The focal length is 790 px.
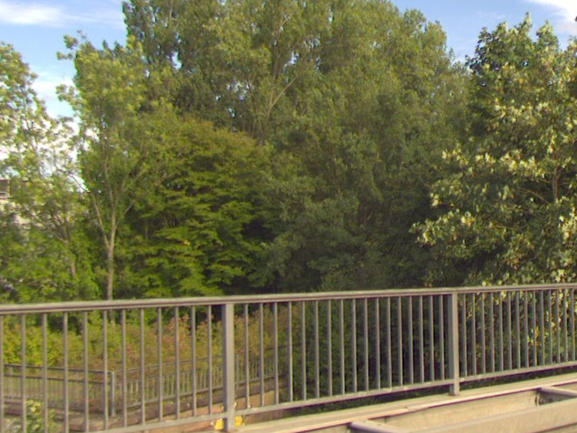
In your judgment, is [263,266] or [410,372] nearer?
[410,372]

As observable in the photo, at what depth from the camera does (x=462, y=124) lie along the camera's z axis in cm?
2803

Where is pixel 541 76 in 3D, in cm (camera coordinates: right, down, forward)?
(628, -334, 1940)

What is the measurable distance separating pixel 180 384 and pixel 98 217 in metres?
15.9

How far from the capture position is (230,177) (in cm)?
3682

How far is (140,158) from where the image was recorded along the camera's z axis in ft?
121

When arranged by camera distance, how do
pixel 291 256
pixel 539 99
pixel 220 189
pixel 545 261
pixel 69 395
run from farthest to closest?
pixel 291 256 → pixel 220 189 → pixel 69 395 → pixel 539 99 → pixel 545 261

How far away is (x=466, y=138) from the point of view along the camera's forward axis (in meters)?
23.5

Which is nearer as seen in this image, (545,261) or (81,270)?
(545,261)

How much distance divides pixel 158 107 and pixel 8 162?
251 inches

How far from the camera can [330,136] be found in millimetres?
34221

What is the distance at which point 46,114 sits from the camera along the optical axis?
34.2 metres

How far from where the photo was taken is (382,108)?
34.2m

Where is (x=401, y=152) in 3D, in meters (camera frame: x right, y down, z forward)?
(4.86, -2.64, 33.93)

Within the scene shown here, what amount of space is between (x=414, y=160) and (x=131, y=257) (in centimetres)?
1460

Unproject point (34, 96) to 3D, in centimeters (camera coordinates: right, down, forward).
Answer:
(-1035, -472, 3382)

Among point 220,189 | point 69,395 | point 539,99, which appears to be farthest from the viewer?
point 220,189

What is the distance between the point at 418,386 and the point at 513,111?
25.6 feet

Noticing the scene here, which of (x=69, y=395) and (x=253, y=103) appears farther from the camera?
(x=253, y=103)

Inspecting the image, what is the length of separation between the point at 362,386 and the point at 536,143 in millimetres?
10044

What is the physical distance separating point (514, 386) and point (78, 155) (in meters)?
21.7

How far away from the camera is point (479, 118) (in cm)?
2496

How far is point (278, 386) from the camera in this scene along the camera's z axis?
2435 centimetres
